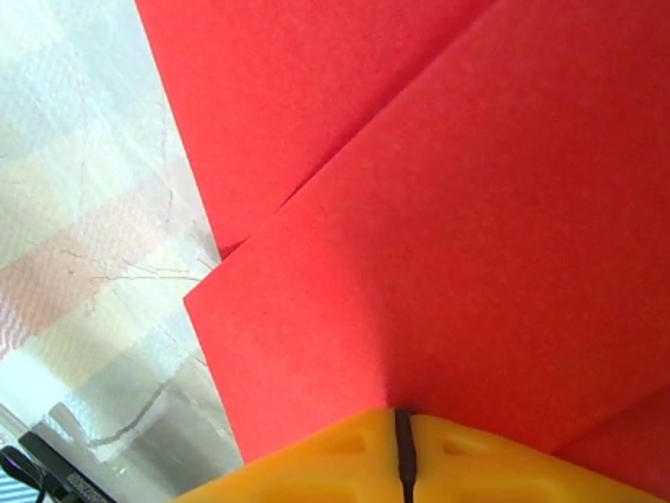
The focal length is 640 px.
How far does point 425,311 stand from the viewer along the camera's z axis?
7.3 centimetres

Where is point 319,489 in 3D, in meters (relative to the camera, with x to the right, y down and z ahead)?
(-0.001, 0.026, 0.072)

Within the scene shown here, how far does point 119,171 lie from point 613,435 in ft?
0.273

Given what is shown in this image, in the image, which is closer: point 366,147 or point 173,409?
point 366,147

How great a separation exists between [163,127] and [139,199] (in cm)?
2.4

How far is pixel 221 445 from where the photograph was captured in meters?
0.172

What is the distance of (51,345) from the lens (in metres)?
0.241

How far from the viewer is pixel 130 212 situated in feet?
0.379

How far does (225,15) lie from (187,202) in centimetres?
3.9

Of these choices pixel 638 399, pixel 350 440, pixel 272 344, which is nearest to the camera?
pixel 638 399

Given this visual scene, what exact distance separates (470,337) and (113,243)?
0.085 m

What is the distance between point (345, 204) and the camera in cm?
7.0

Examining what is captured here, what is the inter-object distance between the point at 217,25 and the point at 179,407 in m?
0.132

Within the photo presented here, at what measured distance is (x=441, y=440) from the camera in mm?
79

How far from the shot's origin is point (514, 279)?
2.37 inches

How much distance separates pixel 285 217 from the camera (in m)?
0.079

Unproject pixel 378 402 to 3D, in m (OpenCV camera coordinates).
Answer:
(0.006, 0.022, 0.095)

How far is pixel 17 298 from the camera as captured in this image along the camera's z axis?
23.0 centimetres

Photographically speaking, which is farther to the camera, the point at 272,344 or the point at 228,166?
the point at 272,344

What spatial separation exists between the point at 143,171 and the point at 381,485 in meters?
0.060

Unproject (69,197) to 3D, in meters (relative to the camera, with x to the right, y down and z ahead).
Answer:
(-0.052, -0.011, 0.132)

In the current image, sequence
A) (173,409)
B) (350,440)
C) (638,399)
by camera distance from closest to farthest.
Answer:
1. (638,399)
2. (350,440)
3. (173,409)

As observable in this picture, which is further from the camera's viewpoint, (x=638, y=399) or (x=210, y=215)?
(x=210, y=215)
